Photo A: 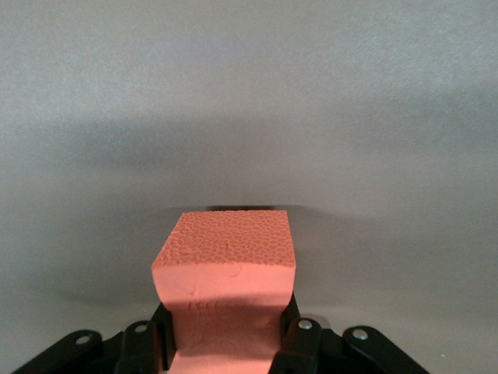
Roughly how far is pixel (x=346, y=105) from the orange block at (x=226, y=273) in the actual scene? 4.5 inches
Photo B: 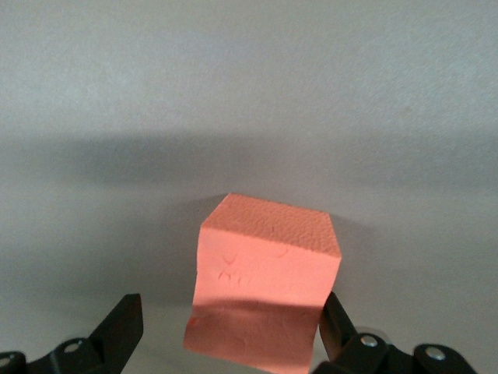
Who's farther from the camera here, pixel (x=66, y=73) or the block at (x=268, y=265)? pixel (x=66, y=73)
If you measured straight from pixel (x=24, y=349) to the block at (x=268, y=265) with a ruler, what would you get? 9.1 inches
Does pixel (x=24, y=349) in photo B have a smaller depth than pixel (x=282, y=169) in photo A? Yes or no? no
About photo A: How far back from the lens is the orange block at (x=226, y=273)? 4.8 inches
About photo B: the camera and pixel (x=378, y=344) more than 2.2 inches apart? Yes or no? yes
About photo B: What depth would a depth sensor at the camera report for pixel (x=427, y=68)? 6.1 inches
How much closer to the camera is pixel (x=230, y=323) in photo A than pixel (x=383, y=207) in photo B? 1.8 inches
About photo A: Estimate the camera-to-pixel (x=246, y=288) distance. 4.9 inches
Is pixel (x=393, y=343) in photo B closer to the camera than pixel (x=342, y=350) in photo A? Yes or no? no
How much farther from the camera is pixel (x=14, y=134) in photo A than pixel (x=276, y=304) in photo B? 2.3 inches
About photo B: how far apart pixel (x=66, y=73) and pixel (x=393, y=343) 10.3 inches
